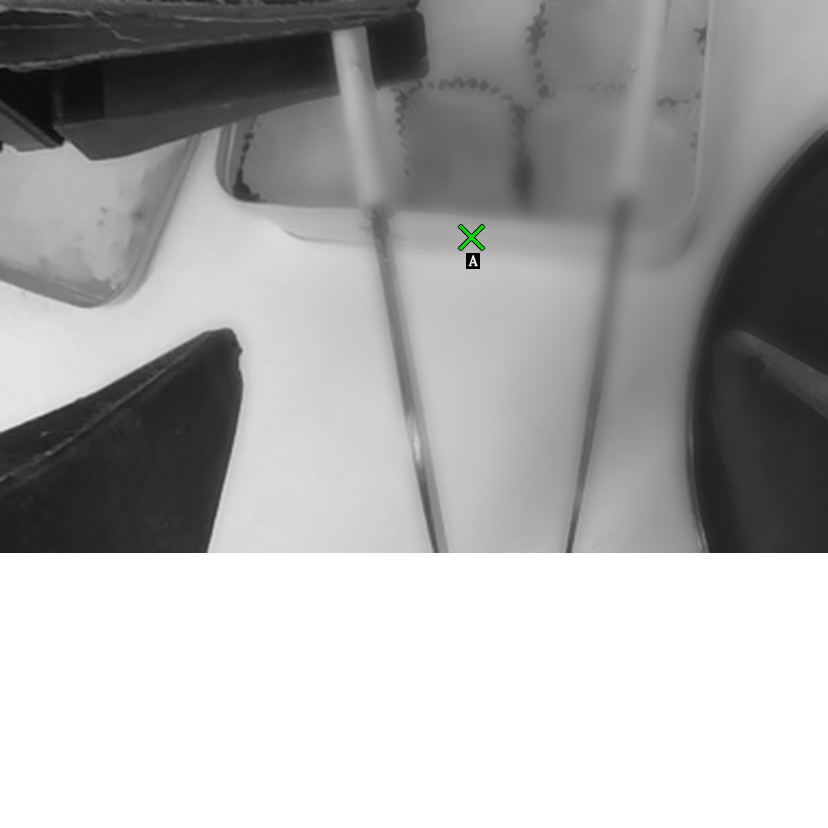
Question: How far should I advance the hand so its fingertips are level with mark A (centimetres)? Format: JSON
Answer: {"result_cm": 12.2}

